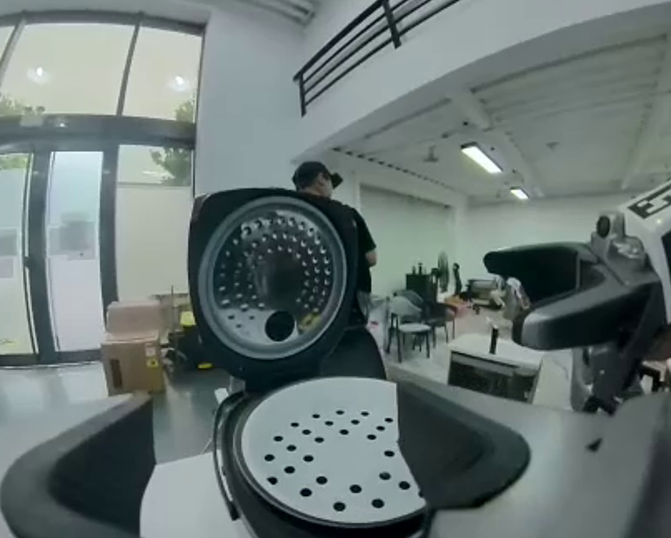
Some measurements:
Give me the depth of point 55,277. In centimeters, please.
155.7 cm.
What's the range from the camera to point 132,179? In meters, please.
2.045 m.
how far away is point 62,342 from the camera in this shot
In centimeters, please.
160.0 cm.
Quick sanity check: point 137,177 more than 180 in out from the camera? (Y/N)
N.
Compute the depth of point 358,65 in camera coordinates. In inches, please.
89.1 in.
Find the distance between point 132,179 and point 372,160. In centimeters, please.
341.1 cm.
